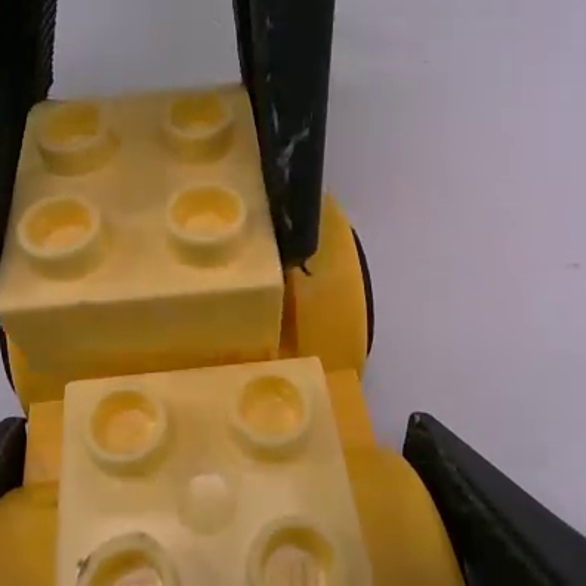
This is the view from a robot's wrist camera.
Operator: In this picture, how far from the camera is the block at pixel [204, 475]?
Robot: 6.5 centimeters
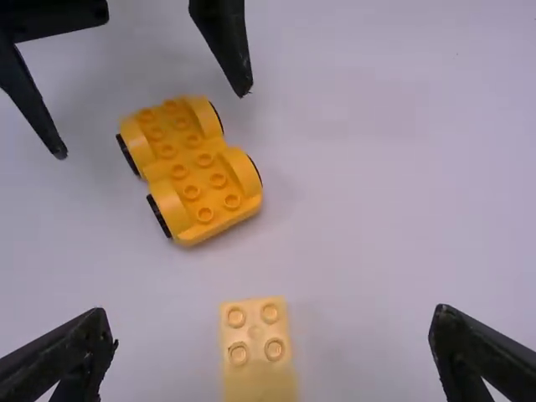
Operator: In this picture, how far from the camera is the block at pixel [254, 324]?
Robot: 15.2 centimeters
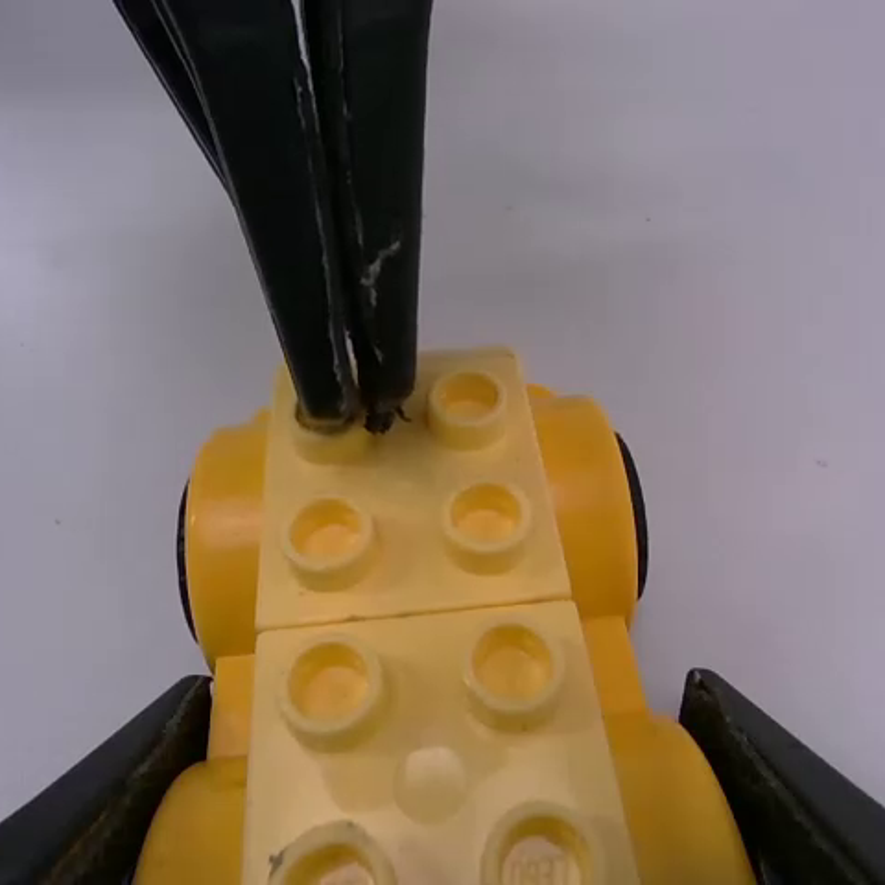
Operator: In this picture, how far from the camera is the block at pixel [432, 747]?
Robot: 6.5 centimeters
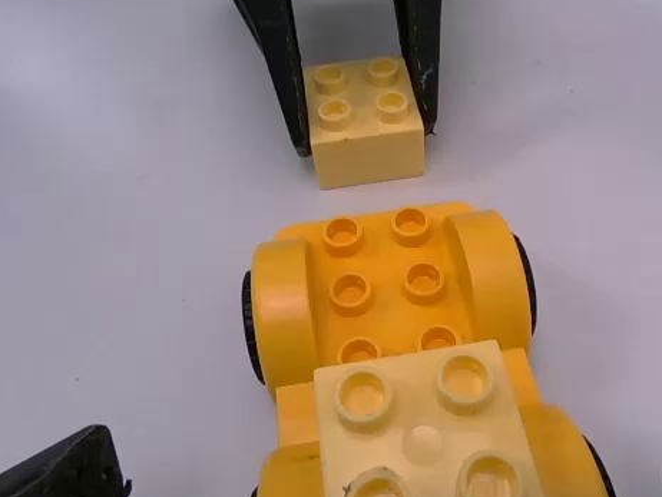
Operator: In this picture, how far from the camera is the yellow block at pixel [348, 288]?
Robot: 12.5 centimeters
